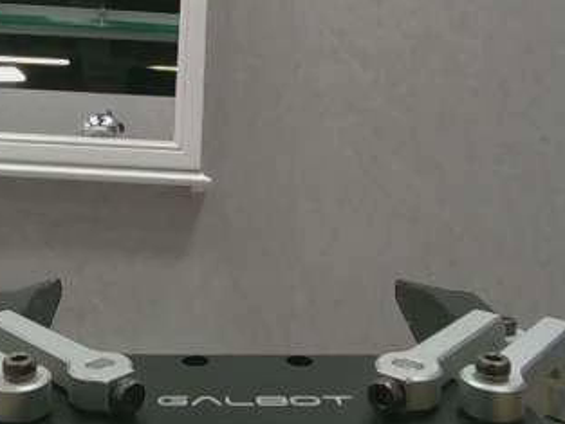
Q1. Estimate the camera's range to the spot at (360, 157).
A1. 1311mm.

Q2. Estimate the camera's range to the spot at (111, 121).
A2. 1171mm.

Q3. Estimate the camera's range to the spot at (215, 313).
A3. 1256mm.

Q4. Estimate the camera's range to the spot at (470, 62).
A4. 1347mm.

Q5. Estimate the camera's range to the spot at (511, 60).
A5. 1357mm.

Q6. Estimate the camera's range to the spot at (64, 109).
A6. 1165mm.

